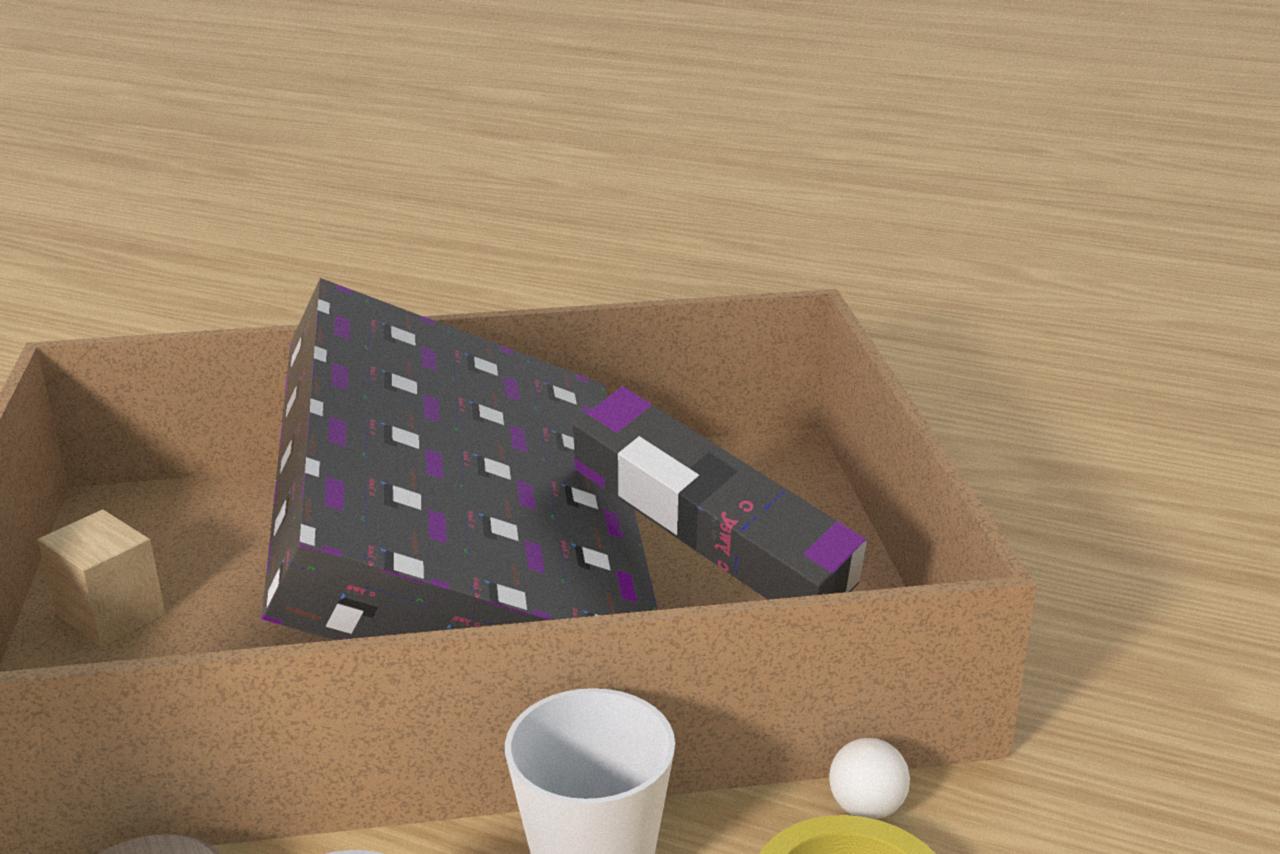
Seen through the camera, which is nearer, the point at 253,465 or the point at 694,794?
the point at 694,794

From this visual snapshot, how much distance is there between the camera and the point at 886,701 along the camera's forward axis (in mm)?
786

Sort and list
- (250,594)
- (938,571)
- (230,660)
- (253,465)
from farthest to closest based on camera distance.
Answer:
(253,465) → (250,594) → (938,571) → (230,660)

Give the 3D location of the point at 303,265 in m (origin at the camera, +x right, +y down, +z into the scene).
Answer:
(-0.345, -0.165, 1.472)

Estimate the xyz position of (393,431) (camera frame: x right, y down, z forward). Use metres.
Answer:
(-0.144, 0.003, 0.840)

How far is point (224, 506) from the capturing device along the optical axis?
105.8cm

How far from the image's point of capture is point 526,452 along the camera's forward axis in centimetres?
89.5

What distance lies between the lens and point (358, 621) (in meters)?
0.749

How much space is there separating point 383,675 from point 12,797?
7.84 inches

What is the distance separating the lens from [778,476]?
1.090 m

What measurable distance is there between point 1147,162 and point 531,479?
1.157 metres

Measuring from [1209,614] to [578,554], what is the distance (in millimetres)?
424

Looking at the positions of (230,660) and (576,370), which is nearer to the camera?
(230,660)

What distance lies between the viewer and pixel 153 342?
103.9cm

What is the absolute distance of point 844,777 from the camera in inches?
29.97

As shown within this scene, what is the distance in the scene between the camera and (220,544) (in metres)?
1.014

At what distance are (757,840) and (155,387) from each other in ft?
1.861
